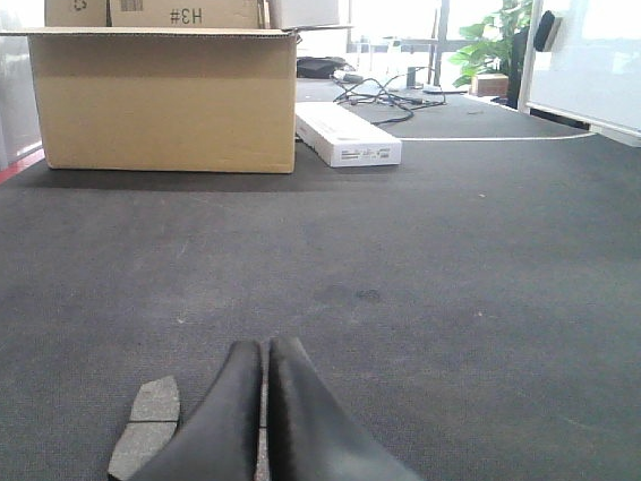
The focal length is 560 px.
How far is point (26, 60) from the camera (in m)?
1.231
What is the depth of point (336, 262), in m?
0.636
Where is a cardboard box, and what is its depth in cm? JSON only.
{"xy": [138, 97], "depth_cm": 96.8}
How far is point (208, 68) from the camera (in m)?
0.946
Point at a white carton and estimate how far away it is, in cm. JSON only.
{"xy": [342, 137], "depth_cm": 110.0}
